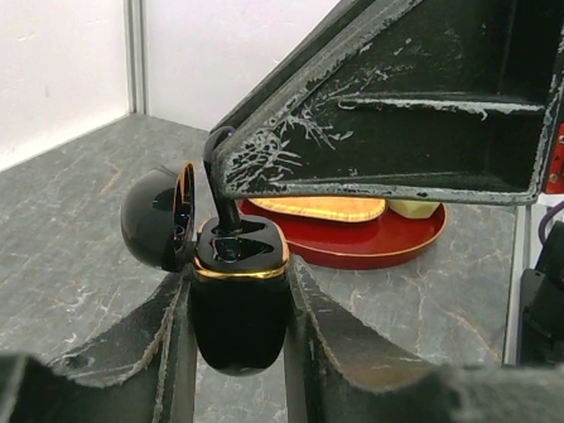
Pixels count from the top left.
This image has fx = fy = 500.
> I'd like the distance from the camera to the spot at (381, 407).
About 45 mm
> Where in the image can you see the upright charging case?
(239, 311)
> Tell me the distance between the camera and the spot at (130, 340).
About 85 mm
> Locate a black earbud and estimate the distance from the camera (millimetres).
(240, 240), 121 mm
